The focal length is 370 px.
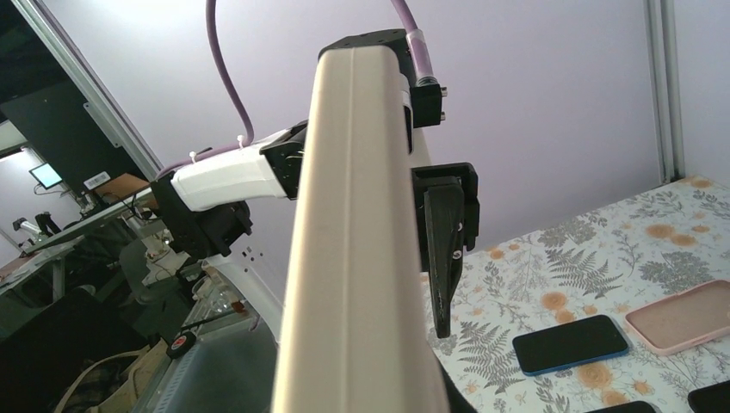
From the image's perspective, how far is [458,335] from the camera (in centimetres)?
65.5

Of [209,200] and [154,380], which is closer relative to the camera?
[209,200]

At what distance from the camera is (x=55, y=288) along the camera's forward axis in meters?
3.029

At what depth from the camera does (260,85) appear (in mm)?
725

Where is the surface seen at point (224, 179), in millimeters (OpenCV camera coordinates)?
(-157, -34, 406)

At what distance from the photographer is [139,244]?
1552 mm

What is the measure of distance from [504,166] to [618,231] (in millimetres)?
247

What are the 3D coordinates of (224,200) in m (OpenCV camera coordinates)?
(-0.167, -0.011, 0.433)

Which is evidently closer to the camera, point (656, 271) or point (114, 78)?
point (656, 271)

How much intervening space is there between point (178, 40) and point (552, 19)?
0.694 metres

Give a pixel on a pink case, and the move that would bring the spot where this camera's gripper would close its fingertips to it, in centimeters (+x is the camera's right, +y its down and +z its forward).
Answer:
(680, 316), offset (43.9, 11.6, 41.9)

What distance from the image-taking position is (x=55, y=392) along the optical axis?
45.10 inches

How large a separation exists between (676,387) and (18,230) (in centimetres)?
450.1

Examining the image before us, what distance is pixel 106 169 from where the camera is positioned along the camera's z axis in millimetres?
857

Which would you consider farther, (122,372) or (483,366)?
(122,372)

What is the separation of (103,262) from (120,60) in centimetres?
333.2

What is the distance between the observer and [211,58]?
0.704 metres

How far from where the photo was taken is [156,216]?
1015 mm
